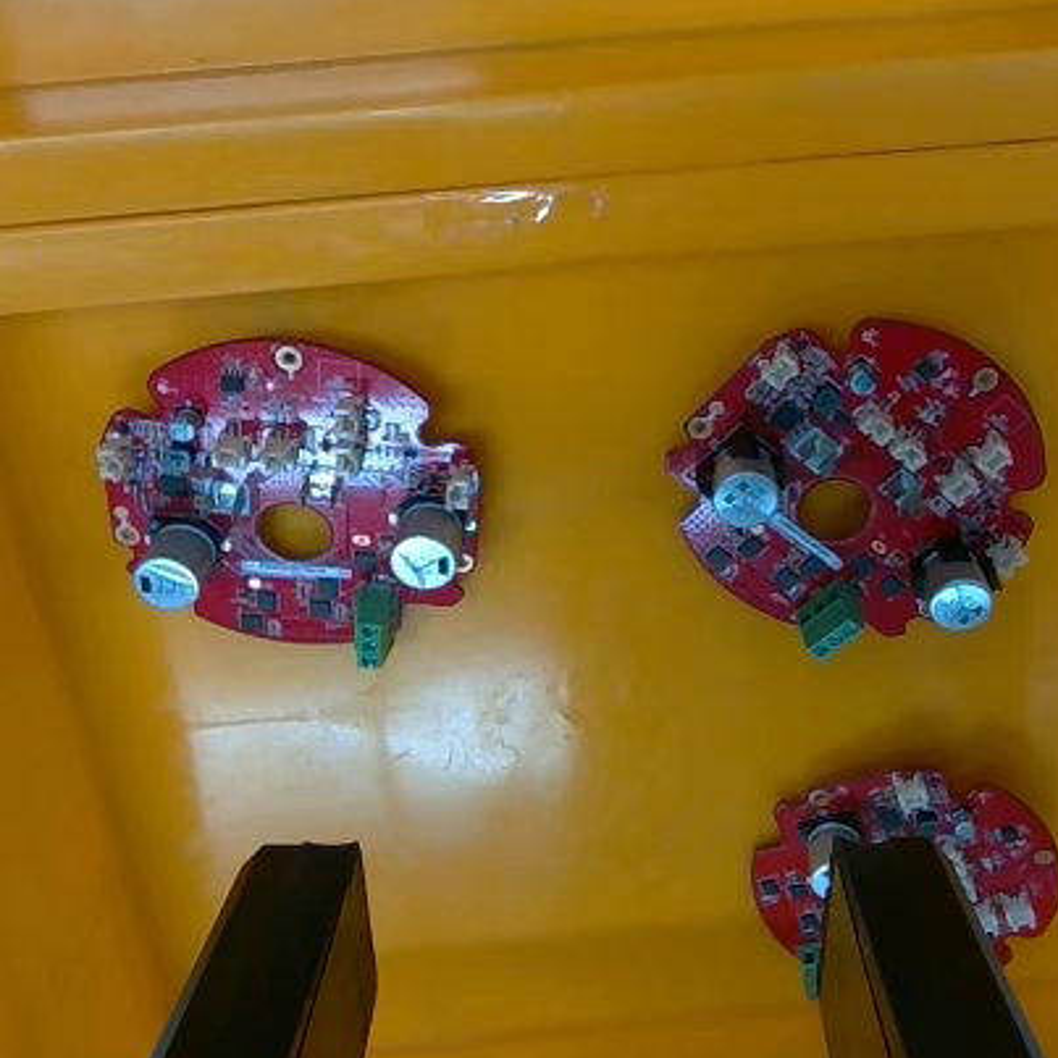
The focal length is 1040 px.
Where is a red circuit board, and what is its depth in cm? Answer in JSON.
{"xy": [930, 439], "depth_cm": 25.3}
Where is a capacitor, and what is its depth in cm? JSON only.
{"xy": [177, 565], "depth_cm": 24.4}
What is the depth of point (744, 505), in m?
0.245
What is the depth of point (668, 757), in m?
0.298
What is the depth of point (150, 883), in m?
0.308
